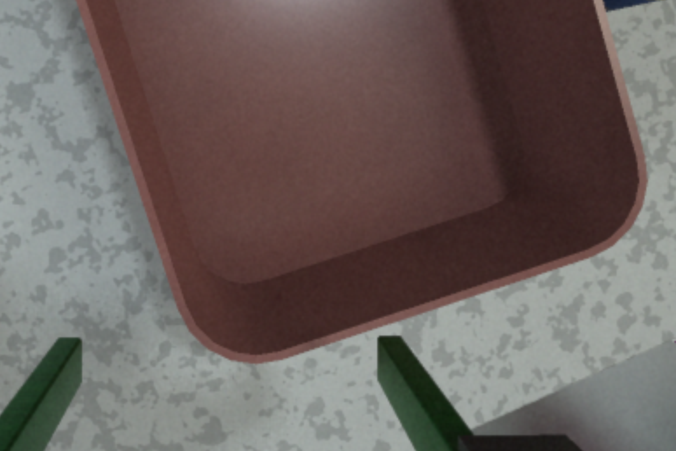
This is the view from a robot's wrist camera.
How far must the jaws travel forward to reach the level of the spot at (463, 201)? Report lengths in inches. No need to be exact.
roughly 5 inches
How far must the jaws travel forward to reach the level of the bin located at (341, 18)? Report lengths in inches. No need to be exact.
roughly 5 inches
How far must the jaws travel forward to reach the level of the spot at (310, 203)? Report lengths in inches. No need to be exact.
roughly 5 inches
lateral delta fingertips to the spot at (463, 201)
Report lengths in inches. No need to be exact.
right 4 inches
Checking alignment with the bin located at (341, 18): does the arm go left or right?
right
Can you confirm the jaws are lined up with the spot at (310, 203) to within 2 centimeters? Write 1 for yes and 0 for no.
0
